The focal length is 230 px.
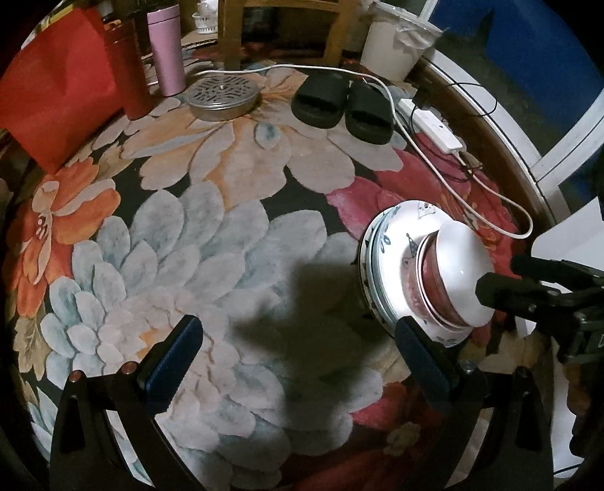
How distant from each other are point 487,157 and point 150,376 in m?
0.769

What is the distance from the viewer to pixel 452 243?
7.87 inches

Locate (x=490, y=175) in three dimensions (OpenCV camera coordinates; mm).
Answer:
(531, -216, 465)

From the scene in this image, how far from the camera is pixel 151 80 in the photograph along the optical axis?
1.286 ft

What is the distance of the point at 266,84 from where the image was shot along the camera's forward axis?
421mm

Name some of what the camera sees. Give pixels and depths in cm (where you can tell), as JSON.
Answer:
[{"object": "red-patterned bowl", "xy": [422, 279], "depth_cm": 19.8}, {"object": "dark red tumbler", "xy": [126, 71]}, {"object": "pink tumbler", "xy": [165, 49]}, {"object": "floral rug", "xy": [211, 241], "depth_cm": 27.1}, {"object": "round perforated metal lid", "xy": [223, 94], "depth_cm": 33.4}, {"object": "white lined bin", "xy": [396, 45]}]

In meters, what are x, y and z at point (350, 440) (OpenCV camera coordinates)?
(0.059, 0.225, 0.206)

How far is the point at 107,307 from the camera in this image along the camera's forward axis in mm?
214

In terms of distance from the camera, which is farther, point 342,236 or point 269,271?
point 342,236

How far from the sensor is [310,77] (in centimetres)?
38.0

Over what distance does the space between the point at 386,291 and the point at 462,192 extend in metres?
0.346

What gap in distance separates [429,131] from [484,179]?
201mm

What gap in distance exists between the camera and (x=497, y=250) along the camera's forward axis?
36.0 cm

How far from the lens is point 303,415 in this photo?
8.34 inches

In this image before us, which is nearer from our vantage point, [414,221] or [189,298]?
[189,298]

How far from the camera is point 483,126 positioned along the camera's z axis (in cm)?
43.3

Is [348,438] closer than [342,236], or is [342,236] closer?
[348,438]

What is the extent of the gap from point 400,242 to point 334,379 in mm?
184
